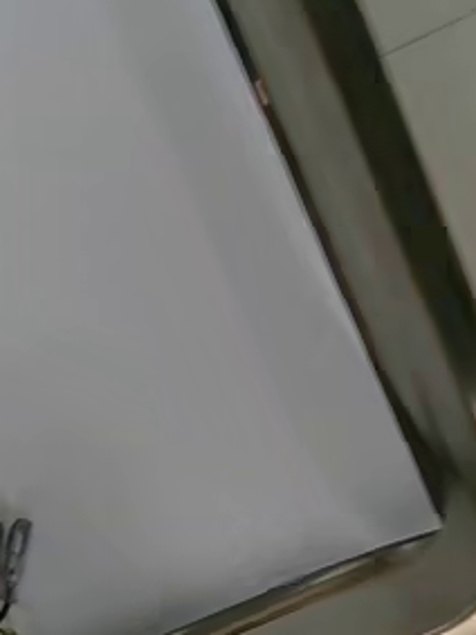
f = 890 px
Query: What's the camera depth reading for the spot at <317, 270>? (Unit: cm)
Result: roughly 23.8 cm
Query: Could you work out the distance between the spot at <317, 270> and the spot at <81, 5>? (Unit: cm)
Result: roughly 9.0 cm
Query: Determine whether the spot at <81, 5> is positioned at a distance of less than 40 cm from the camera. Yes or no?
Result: yes
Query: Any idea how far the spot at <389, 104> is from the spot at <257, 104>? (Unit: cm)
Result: roughly 3.8 cm
